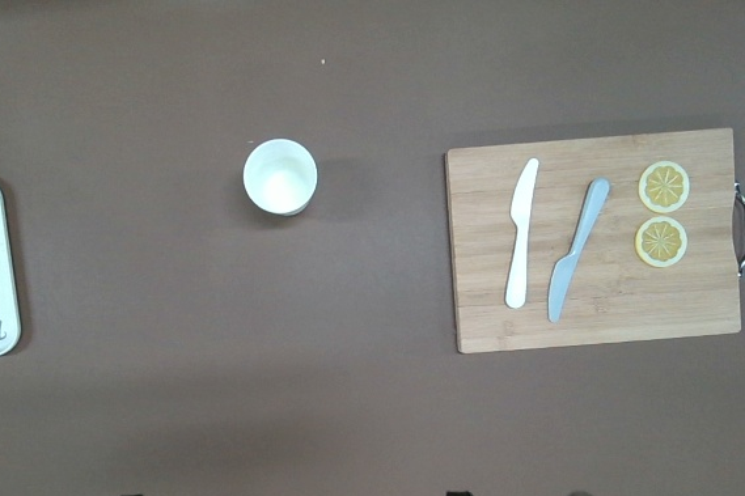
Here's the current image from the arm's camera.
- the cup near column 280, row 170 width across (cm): 8
